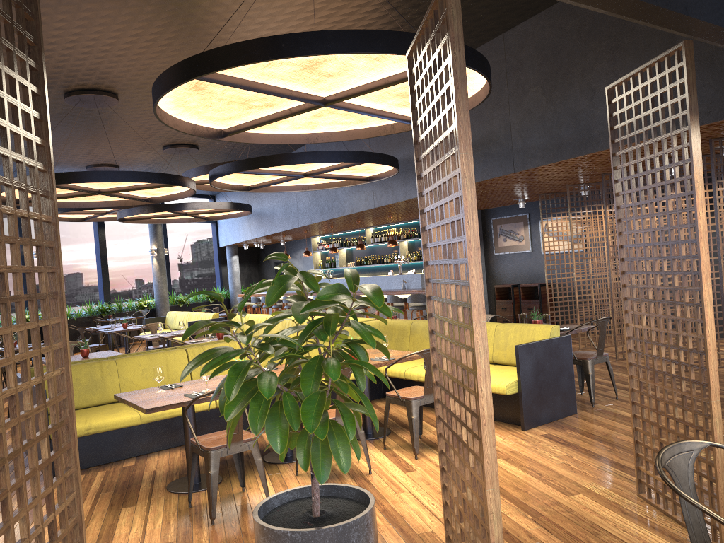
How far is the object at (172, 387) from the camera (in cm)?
534.1
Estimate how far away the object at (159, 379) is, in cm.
517.1
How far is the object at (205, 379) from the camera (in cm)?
505.3
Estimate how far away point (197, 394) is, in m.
4.875
